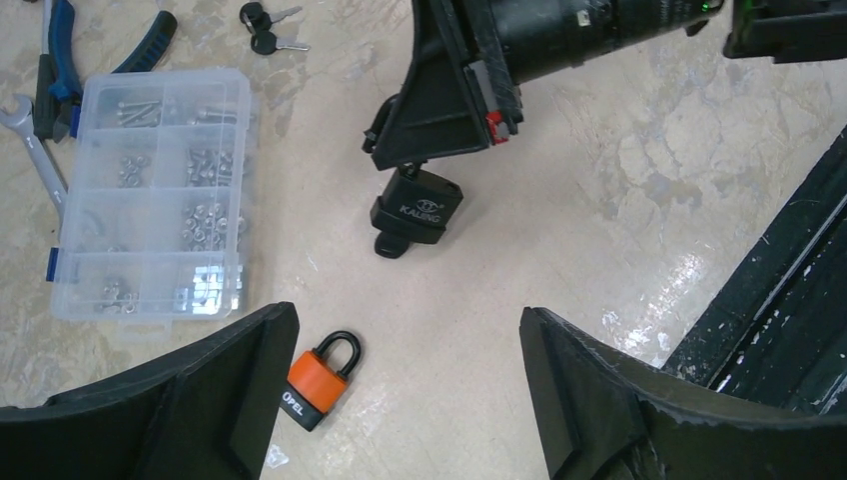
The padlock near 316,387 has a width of 4.1 cm.
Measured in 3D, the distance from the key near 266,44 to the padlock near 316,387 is 30.6 cm.
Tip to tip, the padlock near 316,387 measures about 7.2 cm.
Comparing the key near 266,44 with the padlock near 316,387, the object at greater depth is the key.
